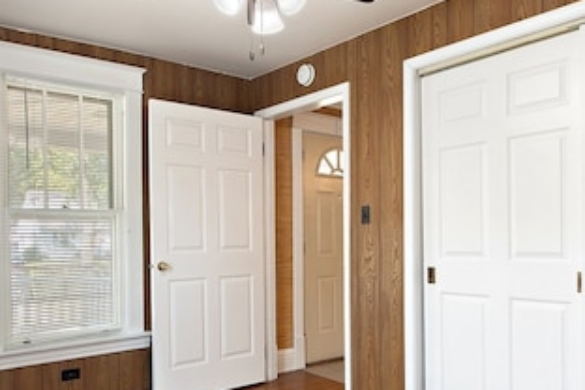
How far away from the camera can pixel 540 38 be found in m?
2.78

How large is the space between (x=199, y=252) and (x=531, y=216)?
2381 millimetres

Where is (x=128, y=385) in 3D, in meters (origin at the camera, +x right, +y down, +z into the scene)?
(-1.21, 1.41, 3.85)

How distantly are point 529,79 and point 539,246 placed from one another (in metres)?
0.86

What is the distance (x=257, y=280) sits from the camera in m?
4.39

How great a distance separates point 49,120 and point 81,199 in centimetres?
57

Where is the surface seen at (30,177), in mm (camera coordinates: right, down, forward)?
(-1741, -104, 3605)

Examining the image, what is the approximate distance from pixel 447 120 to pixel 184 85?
2.18 meters

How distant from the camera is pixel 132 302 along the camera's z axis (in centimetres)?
395

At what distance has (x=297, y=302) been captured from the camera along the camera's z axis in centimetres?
497

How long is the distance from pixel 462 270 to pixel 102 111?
8.99 feet

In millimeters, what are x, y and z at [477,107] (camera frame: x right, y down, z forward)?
(1035, -475, 3044)

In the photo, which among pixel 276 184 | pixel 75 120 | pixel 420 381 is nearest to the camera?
pixel 420 381

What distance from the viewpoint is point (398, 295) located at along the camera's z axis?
10.9ft

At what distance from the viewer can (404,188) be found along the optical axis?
3.32 meters

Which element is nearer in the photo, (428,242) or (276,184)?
(428,242)

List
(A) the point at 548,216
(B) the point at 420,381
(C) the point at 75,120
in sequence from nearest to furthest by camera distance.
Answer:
(A) the point at 548,216, (B) the point at 420,381, (C) the point at 75,120

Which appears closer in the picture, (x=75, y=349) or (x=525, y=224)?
(x=525, y=224)

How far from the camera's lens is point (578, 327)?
99.1 inches

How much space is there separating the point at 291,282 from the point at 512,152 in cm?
259

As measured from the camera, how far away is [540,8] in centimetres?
276

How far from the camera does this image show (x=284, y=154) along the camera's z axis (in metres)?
5.00
